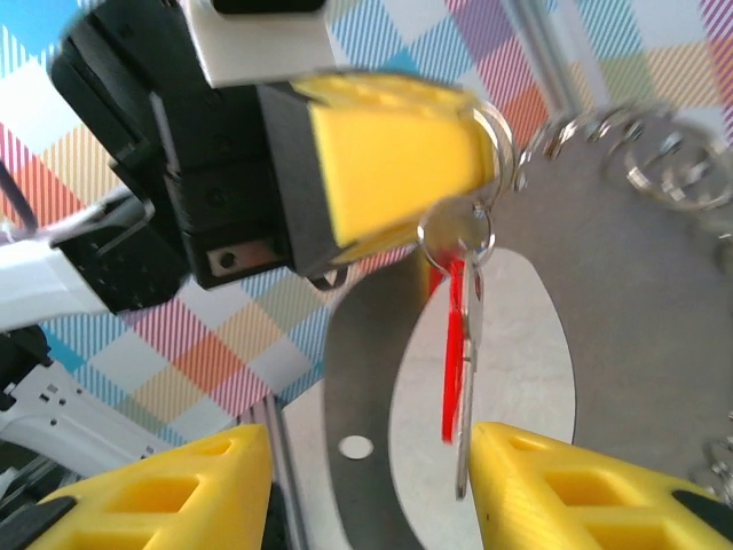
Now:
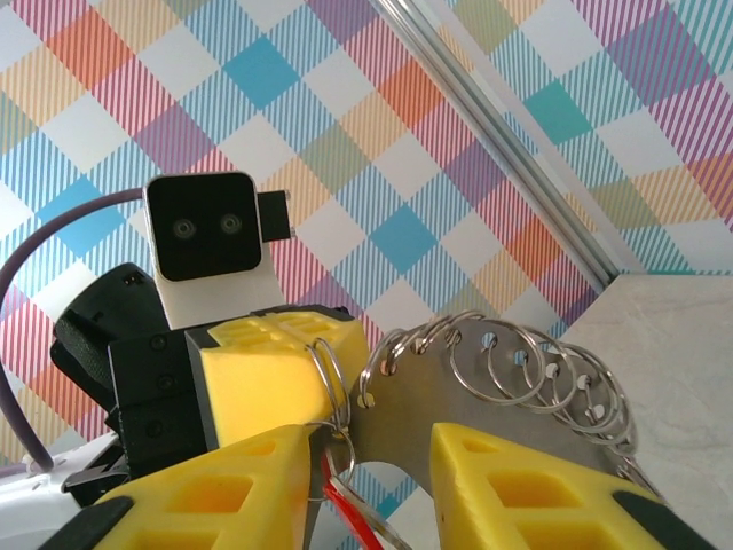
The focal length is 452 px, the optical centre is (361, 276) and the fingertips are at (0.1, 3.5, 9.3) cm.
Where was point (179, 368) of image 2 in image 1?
[237, 130]
